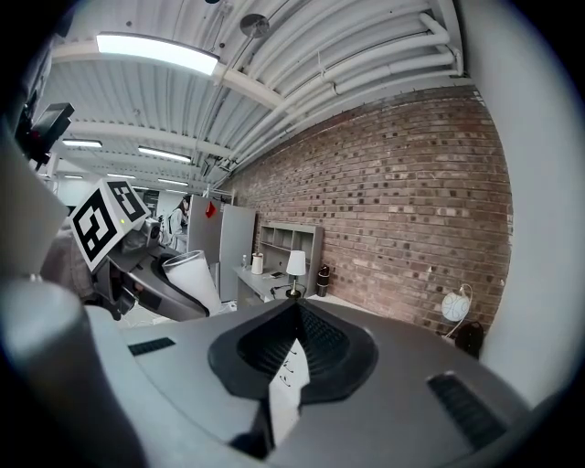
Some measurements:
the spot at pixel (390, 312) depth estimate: 0.778 metres.
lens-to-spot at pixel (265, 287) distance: 1.203 metres.
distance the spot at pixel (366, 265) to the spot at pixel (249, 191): 2.358 metres.
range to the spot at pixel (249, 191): 2.542 metres.
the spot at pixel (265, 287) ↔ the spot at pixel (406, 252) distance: 1.143 metres.
